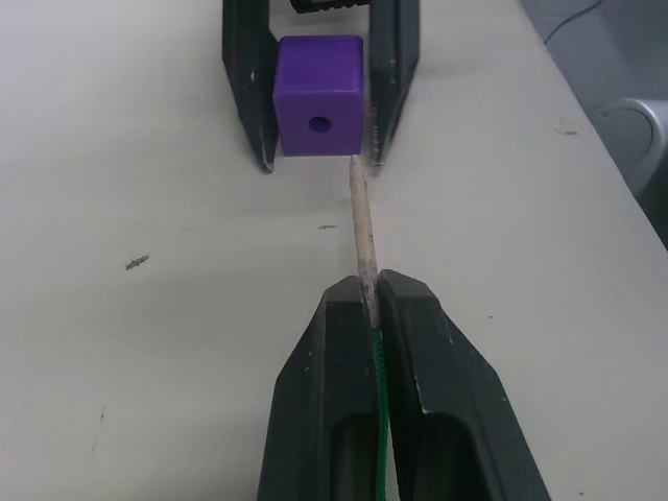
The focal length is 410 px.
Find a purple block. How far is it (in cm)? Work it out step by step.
Location: (318, 110)
Edges: (319, 36), (319, 156)
Size in pixels = 156 − 36 = 120 px
Real size ≈ 3.9 cm
Depth = focal length × real size ÷ size in pixels = 410 × 3.9 ÷ 120 = 13.3 cm
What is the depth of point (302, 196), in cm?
13.5
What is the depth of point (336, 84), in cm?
12.4
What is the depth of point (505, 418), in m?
0.06
